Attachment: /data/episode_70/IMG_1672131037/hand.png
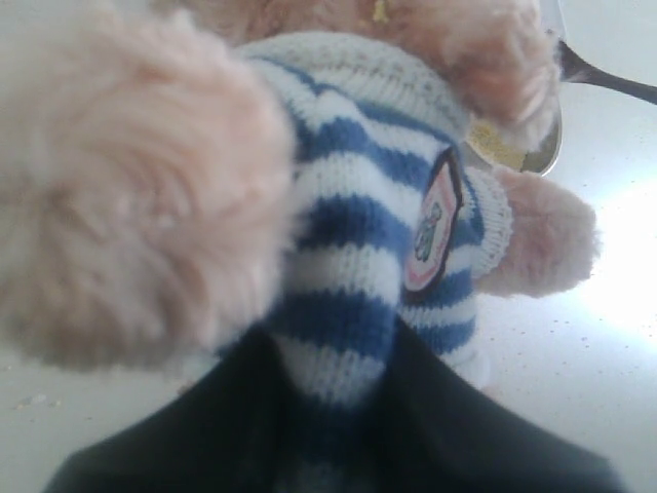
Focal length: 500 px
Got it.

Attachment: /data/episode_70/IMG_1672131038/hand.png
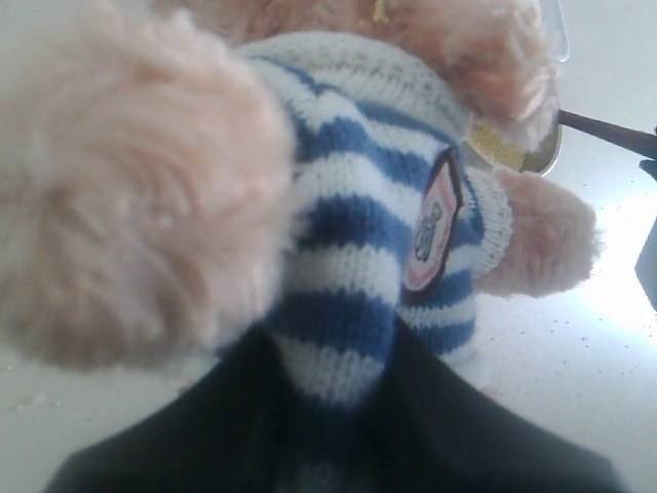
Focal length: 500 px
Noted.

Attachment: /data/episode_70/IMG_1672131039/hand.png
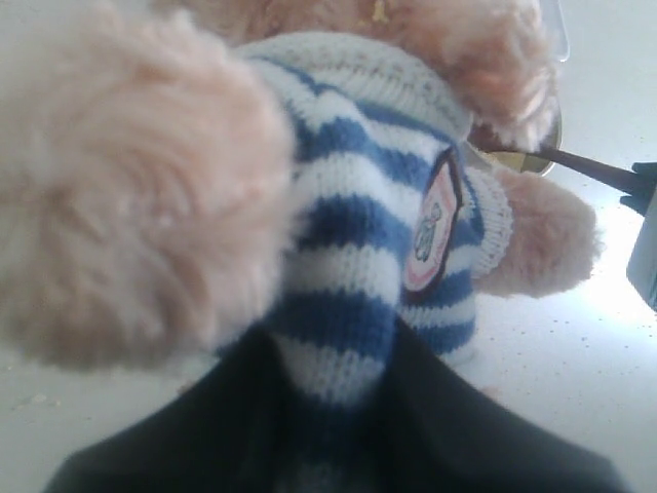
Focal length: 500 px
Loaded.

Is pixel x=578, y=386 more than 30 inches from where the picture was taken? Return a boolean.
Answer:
False
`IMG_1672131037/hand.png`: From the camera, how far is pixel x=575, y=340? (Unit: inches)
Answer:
17
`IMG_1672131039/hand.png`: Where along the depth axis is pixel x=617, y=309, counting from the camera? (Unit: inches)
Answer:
19
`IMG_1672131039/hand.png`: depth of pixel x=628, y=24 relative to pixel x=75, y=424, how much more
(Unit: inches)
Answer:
19
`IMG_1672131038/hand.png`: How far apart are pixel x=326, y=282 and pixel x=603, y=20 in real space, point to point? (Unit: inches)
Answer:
28
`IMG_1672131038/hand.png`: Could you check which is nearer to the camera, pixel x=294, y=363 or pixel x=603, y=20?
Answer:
pixel x=294, y=363
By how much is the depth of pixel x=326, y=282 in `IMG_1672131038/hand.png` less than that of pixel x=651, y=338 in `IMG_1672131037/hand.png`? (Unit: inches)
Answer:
16
